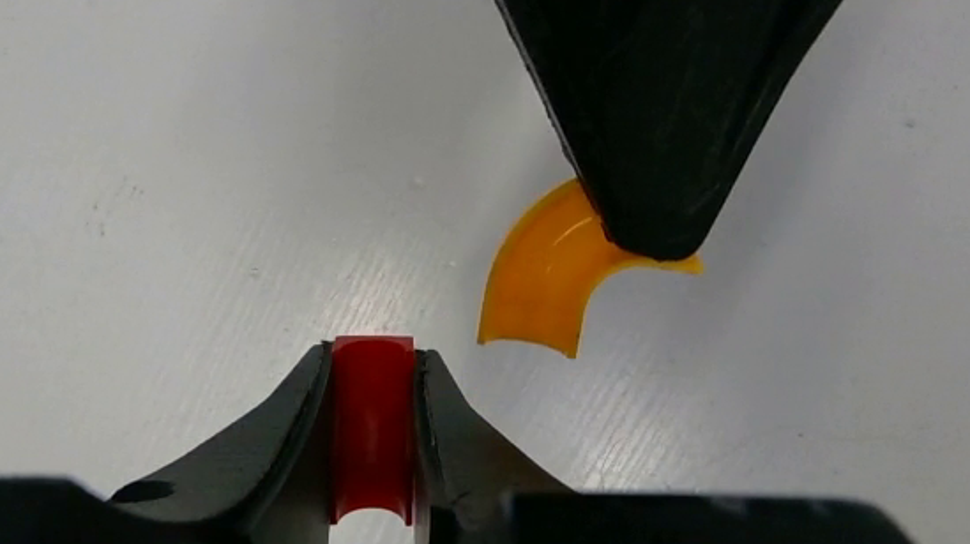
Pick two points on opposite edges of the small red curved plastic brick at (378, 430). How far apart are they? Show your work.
Real size ≈ 1.1 cm
Endpoints: (334, 430), (414, 430)
Apparent size = 414 - 334 = 80 px
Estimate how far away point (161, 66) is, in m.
0.268
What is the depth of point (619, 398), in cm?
25.1
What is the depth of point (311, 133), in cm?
26.0
